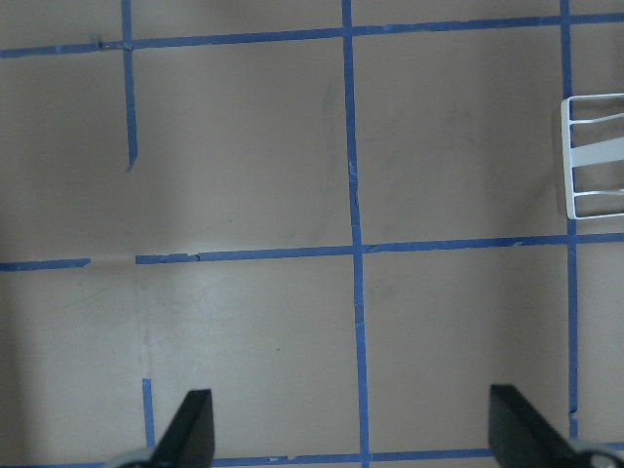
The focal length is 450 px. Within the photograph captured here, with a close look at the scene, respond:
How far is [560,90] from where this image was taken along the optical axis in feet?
1.61

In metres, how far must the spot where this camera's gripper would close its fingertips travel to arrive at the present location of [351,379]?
0.37

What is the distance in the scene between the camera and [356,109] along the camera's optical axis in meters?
0.50

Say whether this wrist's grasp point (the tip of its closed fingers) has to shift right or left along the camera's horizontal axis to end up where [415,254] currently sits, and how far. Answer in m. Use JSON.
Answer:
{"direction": "right", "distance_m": 0.102}

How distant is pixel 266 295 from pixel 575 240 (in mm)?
349

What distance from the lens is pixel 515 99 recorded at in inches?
19.41

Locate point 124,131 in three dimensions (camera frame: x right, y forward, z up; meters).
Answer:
(-0.211, 0.504, 0.114)

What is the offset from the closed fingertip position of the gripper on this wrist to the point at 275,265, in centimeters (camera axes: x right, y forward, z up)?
(-5.5, 35.0, 2.2)

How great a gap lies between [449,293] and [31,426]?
0.51 m

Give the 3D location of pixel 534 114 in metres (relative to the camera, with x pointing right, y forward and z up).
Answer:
(0.241, 0.494, 0.130)

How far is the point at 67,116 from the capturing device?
19.84 inches

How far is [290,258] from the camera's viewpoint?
50.9 centimetres

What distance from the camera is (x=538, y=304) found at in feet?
1.66

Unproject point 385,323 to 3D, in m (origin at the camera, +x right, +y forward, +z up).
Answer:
(0.081, 0.511, -0.100)

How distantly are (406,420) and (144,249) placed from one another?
1.164 ft

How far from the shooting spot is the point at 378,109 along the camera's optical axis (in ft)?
1.63

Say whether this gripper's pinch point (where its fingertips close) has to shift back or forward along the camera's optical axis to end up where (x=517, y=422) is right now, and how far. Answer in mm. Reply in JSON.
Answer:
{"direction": "back", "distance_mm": 37}

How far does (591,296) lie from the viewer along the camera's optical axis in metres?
0.50

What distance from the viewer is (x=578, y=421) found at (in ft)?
1.68

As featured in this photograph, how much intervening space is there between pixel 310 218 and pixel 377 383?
0.20 m

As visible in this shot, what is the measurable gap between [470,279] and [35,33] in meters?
0.56

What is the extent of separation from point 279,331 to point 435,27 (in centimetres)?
37.6
